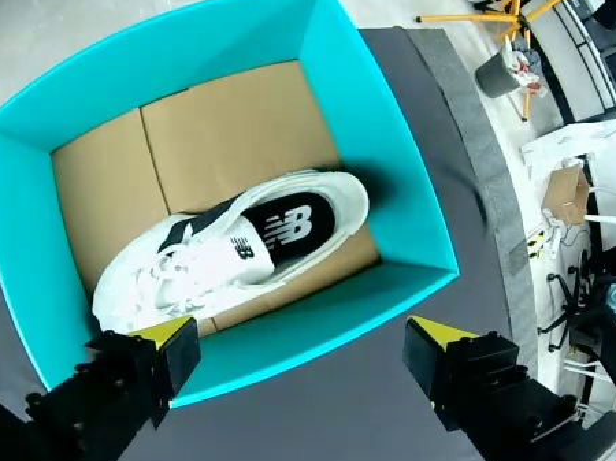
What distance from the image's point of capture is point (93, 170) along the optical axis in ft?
0.884

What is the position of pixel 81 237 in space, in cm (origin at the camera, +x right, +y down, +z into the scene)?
(-27.0, 1.2, 26.6)

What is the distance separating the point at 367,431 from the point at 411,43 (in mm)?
614

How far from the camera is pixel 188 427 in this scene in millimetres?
294

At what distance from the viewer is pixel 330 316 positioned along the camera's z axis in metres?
0.240

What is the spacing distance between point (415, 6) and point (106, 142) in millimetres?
1891

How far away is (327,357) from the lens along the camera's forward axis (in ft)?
1.104

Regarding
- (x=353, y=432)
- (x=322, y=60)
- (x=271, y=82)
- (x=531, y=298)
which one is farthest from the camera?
(x=531, y=298)

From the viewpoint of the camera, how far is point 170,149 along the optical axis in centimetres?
29.3

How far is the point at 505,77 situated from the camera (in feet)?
3.712

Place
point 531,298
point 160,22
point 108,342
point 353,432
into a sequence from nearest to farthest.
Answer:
point 108,342 < point 160,22 < point 353,432 < point 531,298

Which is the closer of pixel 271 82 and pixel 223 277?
pixel 223 277

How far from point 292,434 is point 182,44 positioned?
1.577 ft

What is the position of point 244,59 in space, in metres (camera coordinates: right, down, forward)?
(-0.073, -0.197, 0.285)

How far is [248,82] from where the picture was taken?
1.024 ft

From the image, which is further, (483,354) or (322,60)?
(322,60)

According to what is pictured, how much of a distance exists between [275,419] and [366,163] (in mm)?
337

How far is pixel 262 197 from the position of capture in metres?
0.235

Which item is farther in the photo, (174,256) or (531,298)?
(531,298)

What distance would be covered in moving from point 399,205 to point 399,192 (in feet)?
0.050

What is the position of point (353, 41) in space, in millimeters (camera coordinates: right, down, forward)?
(40, -161, 206)

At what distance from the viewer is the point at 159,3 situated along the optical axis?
3.244ft
